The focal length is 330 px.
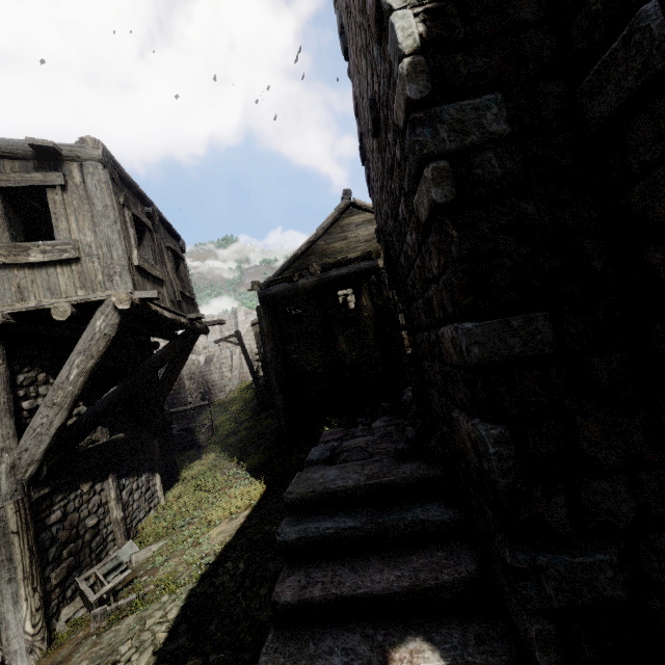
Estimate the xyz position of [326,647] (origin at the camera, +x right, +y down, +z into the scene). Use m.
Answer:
(-0.05, 3.02, 3.18)

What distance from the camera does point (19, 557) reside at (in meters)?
4.97

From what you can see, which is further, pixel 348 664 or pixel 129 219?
pixel 129 219

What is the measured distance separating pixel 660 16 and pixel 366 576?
4.87 metres

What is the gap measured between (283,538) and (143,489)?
22.2 ft

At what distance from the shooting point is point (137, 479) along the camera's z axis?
8781 mm

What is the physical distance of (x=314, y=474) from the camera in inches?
206

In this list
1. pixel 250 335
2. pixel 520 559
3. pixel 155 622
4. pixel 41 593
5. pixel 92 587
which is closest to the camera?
pixel 520 559

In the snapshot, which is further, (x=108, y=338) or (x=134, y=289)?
(x=134, y=289)

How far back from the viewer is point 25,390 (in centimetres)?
589

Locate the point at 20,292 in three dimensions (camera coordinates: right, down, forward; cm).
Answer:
(-518, -66, 552)

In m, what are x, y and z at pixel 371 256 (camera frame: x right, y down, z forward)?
(1.42, -2.78, 12.09)

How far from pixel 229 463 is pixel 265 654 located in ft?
30.0

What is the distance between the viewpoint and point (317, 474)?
519 centimetres

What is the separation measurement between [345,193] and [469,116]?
12.3m

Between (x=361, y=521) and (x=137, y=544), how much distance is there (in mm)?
6510

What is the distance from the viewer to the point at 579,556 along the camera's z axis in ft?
7.45

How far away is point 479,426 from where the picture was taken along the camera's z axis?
8.20 feet

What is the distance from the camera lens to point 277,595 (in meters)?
3.61

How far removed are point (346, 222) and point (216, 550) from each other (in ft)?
40.5

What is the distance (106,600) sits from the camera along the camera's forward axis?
583cm

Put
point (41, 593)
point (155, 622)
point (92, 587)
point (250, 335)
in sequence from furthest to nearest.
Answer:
1. point (250, 335)
2. point (92, 587)
3. point (41, 593)
4. point (155, 622)

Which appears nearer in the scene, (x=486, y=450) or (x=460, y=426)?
(x=486, y=450)
